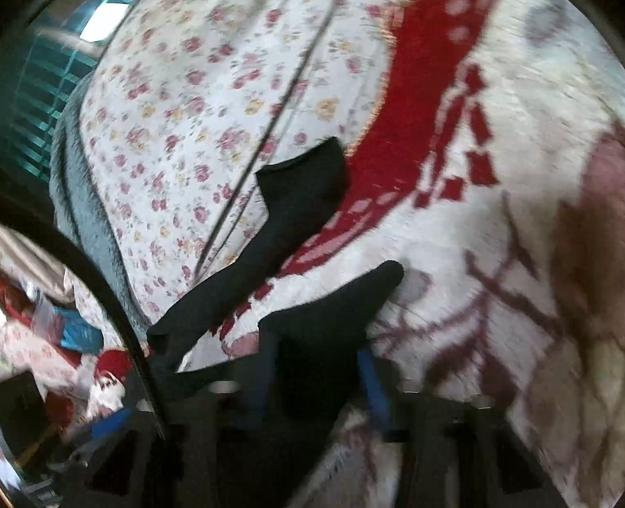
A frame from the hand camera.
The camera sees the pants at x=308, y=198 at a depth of 261 millimeters.
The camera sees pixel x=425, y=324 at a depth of 111 millimeters.
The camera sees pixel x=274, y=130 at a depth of 276 millimeters.
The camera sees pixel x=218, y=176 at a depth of 322 millimeters.
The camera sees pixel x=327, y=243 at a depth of 218 millimeters.
